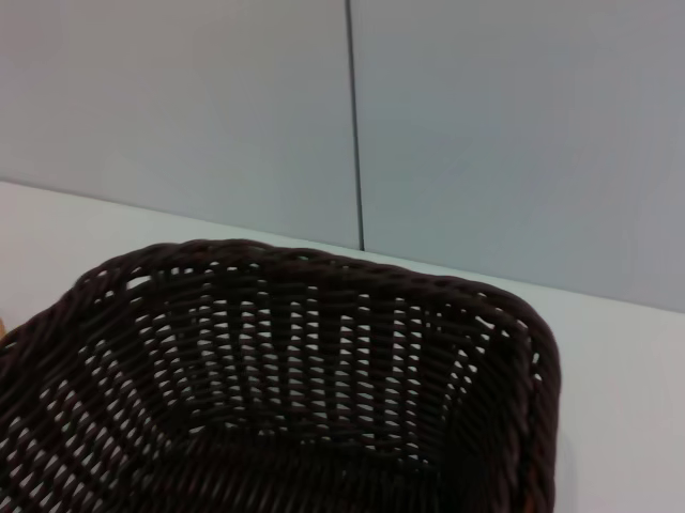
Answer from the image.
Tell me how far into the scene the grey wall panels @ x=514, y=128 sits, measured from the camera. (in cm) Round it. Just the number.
44
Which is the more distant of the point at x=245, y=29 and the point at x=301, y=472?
point at x=245, y=29
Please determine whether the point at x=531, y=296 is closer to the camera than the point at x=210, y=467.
no
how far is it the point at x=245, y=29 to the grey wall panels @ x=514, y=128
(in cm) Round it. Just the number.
20
